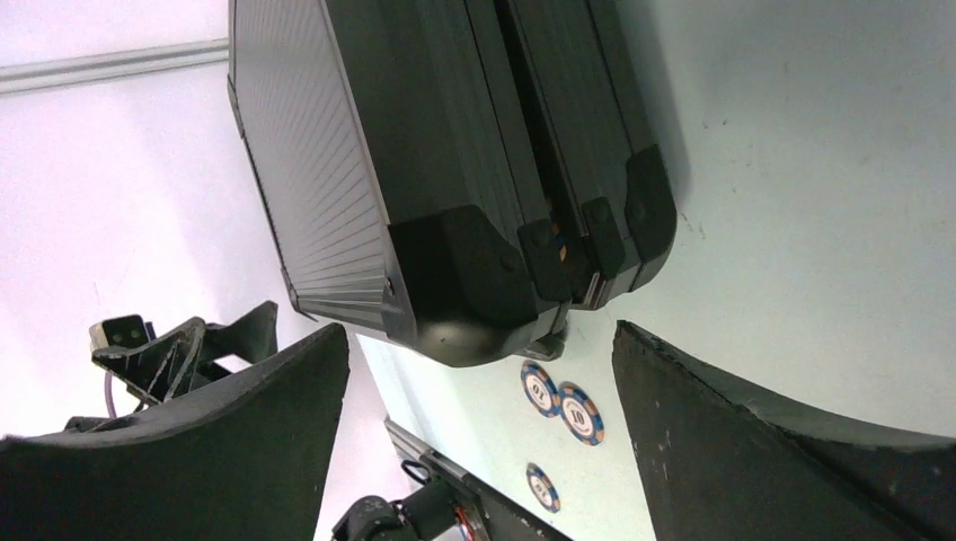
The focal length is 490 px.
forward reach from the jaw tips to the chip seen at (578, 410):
4.5 centimeters
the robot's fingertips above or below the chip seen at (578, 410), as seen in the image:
above
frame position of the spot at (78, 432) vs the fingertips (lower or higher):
lower
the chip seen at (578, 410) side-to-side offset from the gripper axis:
right by 6.2 centimeters
